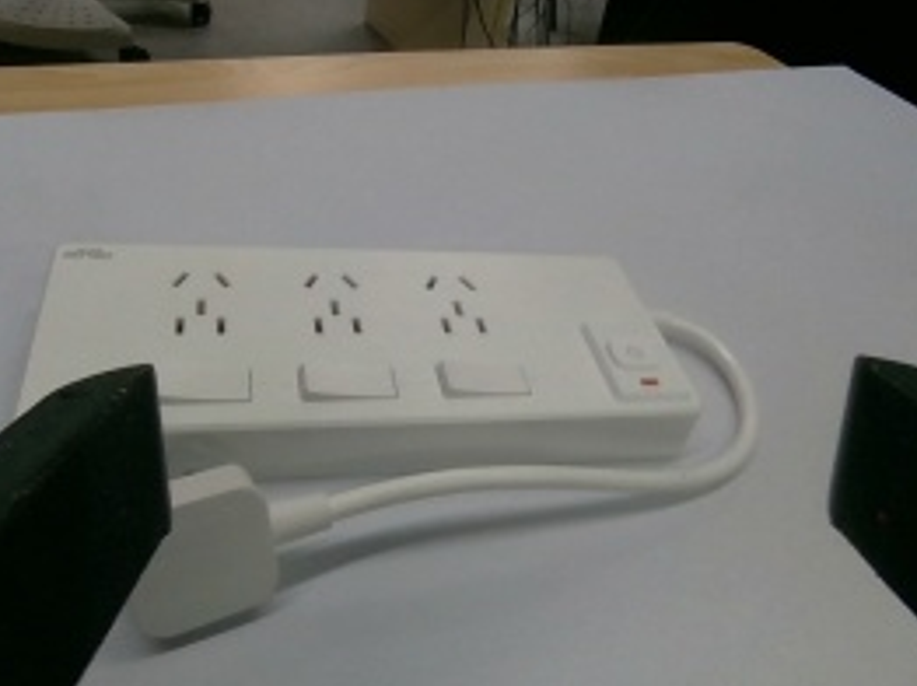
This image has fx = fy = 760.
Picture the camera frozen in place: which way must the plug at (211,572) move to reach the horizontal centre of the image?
Right
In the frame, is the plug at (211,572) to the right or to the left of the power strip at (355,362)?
Left
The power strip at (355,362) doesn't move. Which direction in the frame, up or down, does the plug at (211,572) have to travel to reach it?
Up
